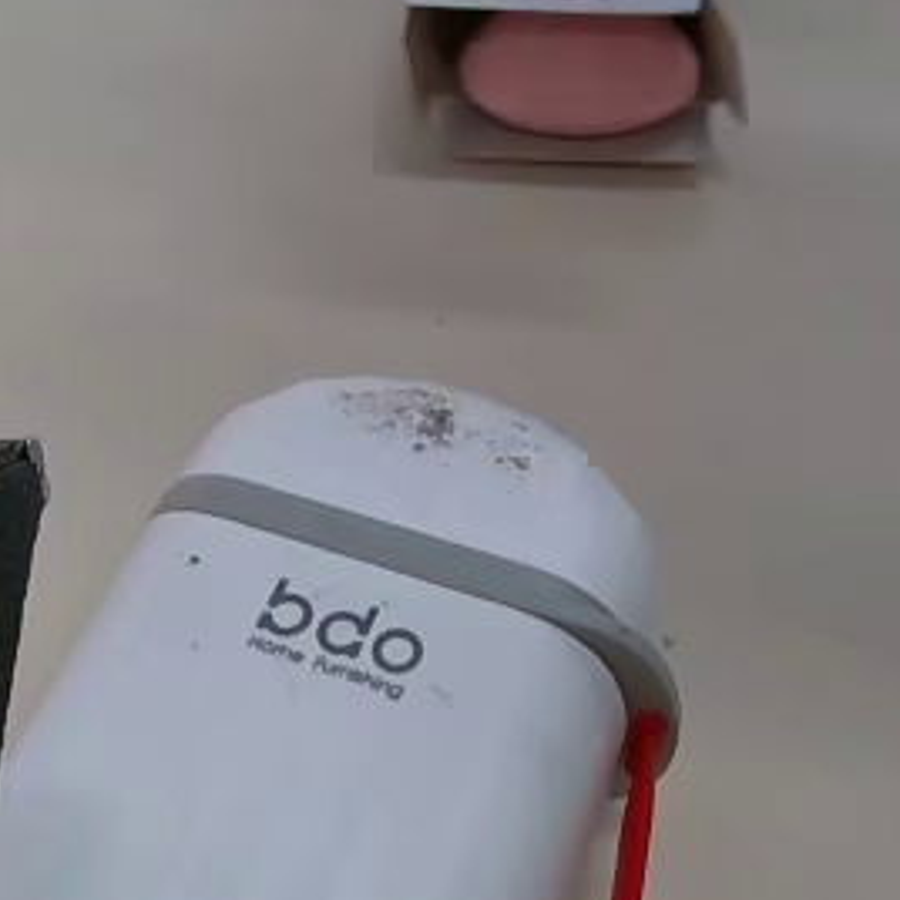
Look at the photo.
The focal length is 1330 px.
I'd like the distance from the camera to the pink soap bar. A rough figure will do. It's about 0.27 metres away.
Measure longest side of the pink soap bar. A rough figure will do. That's around 0.05 metres.
